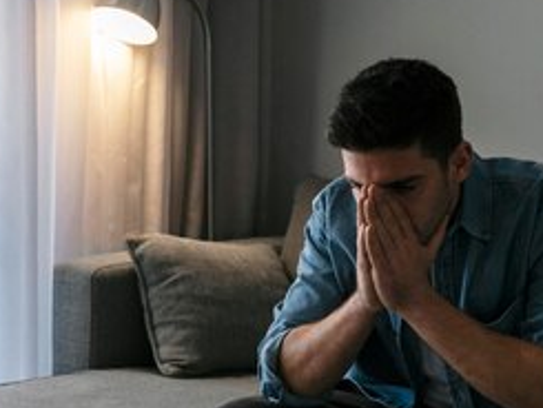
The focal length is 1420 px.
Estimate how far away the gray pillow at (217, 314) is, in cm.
293.9
